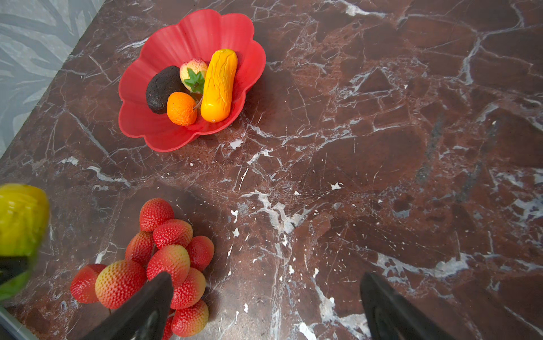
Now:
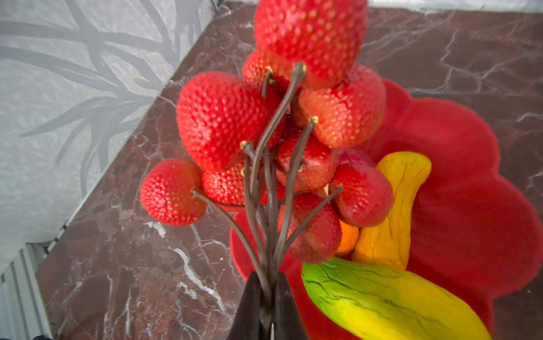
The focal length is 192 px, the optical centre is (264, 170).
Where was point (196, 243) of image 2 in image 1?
[105, 156]
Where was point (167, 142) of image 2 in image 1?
[72, 100]
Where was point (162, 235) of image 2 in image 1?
[75, 164]
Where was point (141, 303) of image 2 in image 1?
[62, 214]
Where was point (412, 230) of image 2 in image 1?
[234, 92]
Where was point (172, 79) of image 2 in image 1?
[72, 54]
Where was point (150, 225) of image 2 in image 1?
[64, 161]
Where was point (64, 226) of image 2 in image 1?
out of view
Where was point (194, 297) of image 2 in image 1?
[107, 189]
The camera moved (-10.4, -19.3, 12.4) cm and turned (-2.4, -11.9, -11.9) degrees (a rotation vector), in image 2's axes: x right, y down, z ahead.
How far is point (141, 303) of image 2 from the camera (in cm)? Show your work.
Same point in image 1: (62, 214)
Lens distortion: small, but non-square pixels can throw off triangulation
Depth by eye: about 28.2 cm
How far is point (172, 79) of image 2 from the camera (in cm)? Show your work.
Same point in image 1: (72, 54)
Lens distortion: small, but non-square pixels can throw off triangulation
Depth by eye: about 44.1 cm
